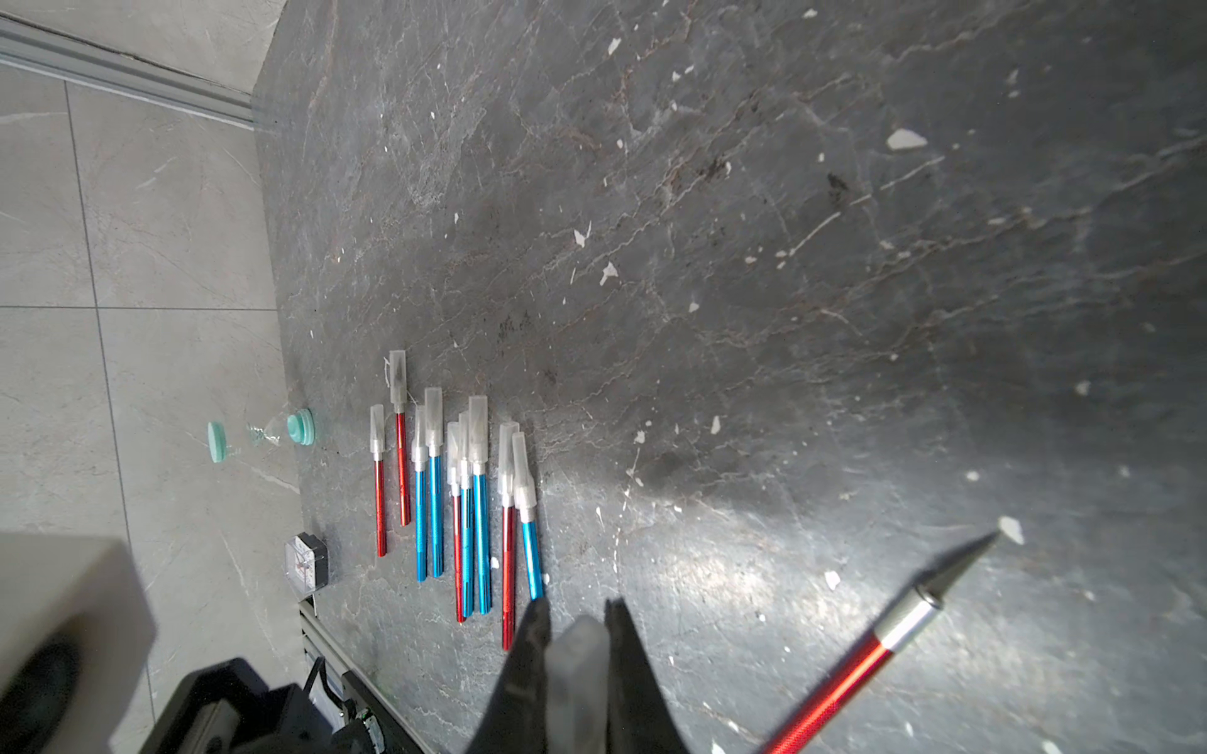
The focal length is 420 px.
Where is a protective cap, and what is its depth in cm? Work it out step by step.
Location: (434, 396)
Opposite edges: (432, 388), (435, 455)
Size in pixels = √((435 - 432)² + (455 - 388)²) = 67 px
Real size ≈ 4.6 cm
Distance = focal length · real size / size in pixels = 420 · 4.6 / 67 = 28.8 cm
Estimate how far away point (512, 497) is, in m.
0.25
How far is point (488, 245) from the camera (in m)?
0.26
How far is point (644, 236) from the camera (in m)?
0.18
